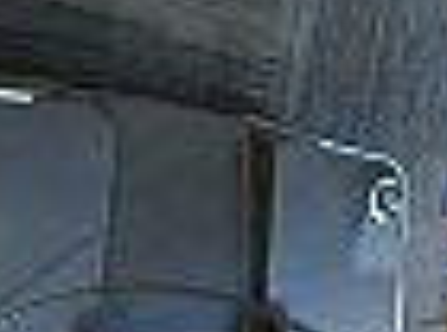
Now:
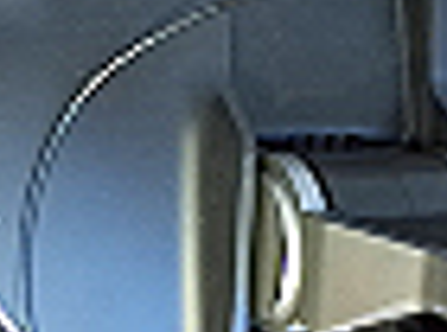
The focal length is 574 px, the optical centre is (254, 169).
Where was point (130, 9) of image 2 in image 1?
[19, 265]
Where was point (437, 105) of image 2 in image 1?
[270, 317]
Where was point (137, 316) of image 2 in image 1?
out of view
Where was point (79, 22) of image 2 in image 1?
out of view
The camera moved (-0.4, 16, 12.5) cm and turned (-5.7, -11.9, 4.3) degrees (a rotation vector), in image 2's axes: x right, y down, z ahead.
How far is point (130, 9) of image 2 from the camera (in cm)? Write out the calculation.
Match in image 1: (19, 265)
Lens distortion: small
Corrected for the turn = (19, 265) rotated by (5.7, 11.9, -4.3) degrees = (156, 215)
Shift in y = 215 - 9 = 206 px
Pixels from centre = 215 - 169 = 46 px
Depth = (focal length * move down - pixels from centre * move ahead) / shift = (574 * 16 - 46 * 12.5) / 206 = (9184 - 575) / 206 = 8609 / 206 = 41.8 cm
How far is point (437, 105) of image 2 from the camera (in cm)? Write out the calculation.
Match in image 1: (270, 317)
Lens distortion: small
Corrected for the turn = (270, 317) rotated by (5.7, 11.9, -4.3) degrees = (399, 255)
Shift in y = 255 - 105 = 150 px
Pixels from centre = 255 - 169 = 86 px
Depth = (focal length * move down - pixels from centre * move ahead) / shift = (574 * 16 - 86 * 12.5) / 150 = (9184 - 1075) / 150 = 8109 / 150 = 54.1 cm
